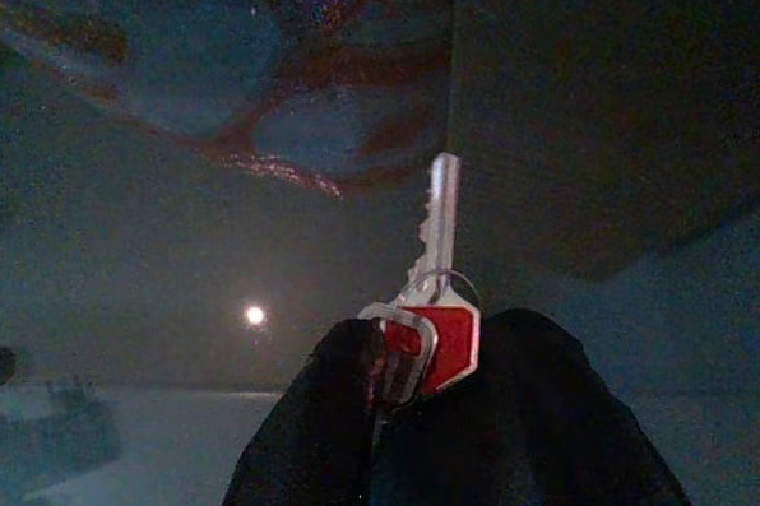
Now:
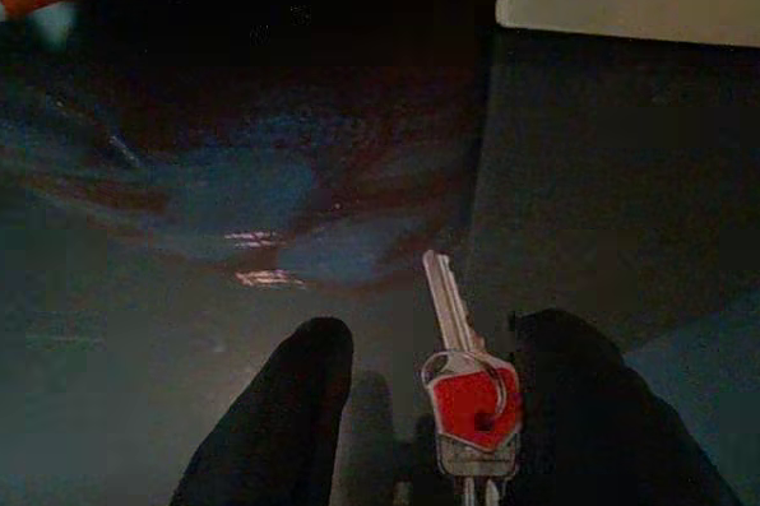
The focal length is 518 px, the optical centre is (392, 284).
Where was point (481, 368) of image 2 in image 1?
moved
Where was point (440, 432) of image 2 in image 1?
moved
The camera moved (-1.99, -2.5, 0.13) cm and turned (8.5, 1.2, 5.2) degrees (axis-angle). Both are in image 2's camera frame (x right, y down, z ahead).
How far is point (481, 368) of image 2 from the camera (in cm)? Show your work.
Match in image 1: it moved, so can't triangulate
Estimated depth ≈ 10.1 cm
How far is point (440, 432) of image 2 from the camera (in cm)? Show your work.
Match in image 1: it moved, so can't triangulate
Estimated depth ≈ 9.9 cm
